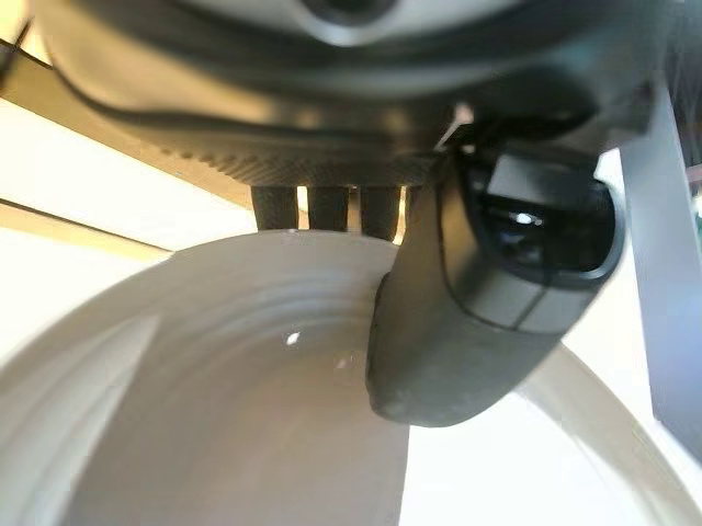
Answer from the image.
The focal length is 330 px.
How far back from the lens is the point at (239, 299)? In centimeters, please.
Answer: 9.9 cm
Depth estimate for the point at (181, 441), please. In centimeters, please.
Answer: 10.3 cm
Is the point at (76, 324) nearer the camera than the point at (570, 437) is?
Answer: yep
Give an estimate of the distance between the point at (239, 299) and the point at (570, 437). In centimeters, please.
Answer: 11.1 cm
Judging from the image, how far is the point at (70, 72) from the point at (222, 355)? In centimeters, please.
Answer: 7.9 cm
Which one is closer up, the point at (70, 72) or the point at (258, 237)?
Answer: the point at (70, 72)
